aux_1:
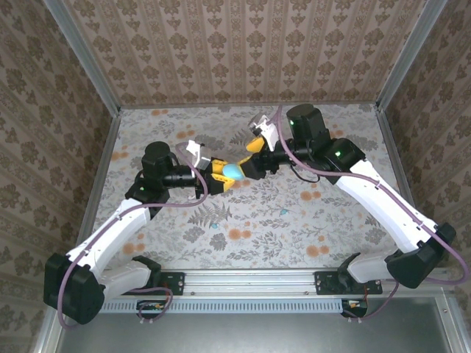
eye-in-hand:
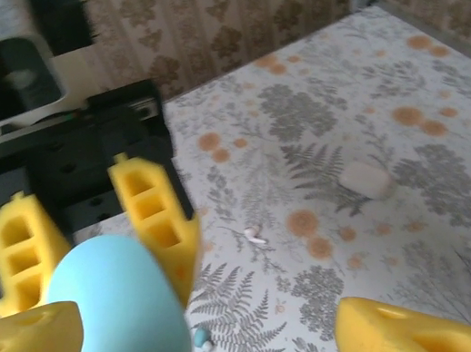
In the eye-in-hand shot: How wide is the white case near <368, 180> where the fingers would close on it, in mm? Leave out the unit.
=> 64
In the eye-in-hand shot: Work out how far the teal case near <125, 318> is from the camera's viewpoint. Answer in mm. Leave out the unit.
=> 107
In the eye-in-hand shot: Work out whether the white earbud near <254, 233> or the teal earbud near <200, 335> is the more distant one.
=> white earbud
